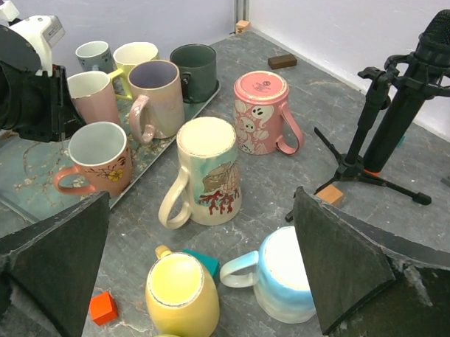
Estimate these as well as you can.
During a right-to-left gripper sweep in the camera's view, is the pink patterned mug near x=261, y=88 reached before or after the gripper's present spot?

before

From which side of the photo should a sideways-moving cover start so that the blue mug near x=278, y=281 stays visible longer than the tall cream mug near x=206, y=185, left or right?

left

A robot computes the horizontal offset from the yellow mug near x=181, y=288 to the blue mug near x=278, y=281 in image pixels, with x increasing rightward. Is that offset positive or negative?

positive

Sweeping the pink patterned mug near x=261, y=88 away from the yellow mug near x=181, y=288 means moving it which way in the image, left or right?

right

